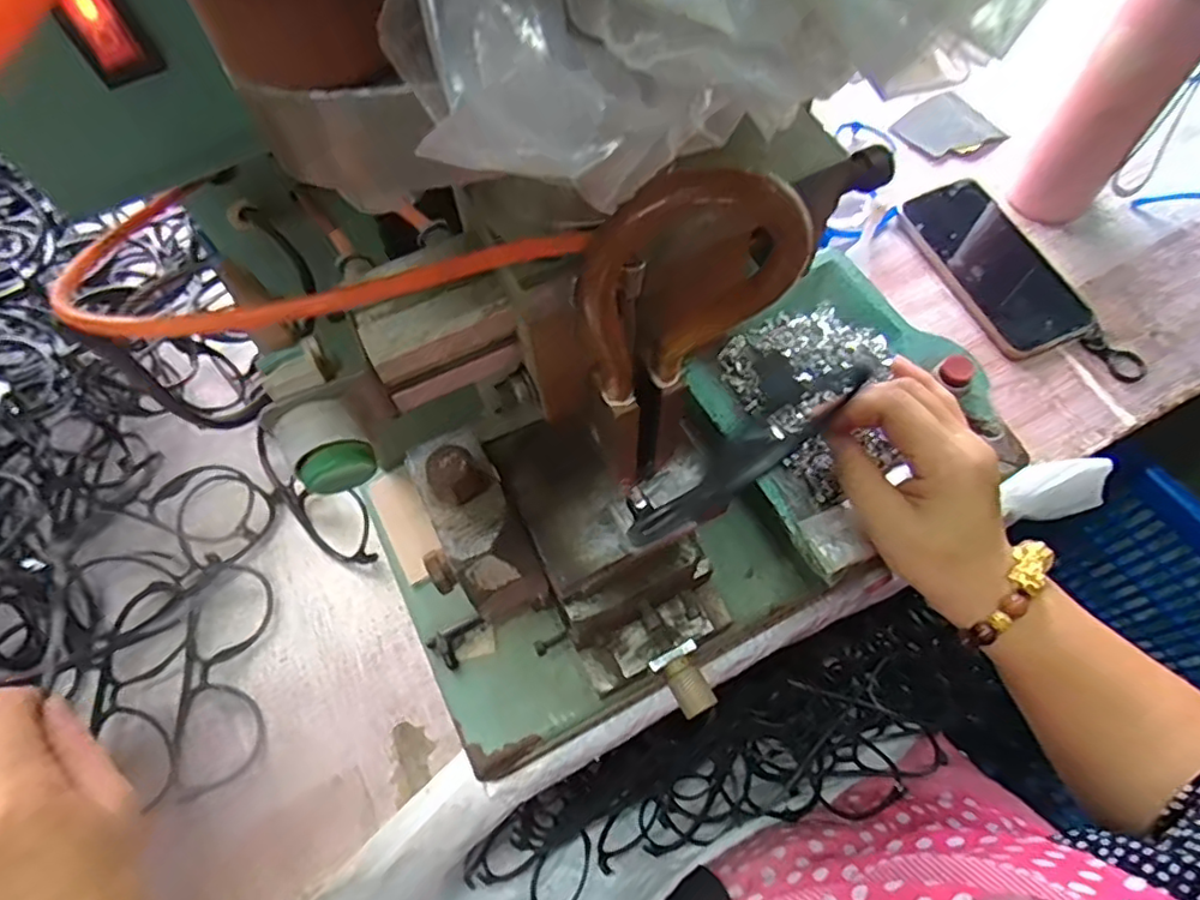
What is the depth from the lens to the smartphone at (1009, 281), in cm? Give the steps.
Opposite edges: (926, 193), (1060, 345)
Physical span across the view ~ 15.9 cm
Apparent span = sqrt((1060 - 926)**2 + (345 - 193)**2) = 203 px
Focal length ~ 690 px
Distance from the camera = focal length * physical span / apparent span = 690 * 15.9 / 203 = 54.0 cm
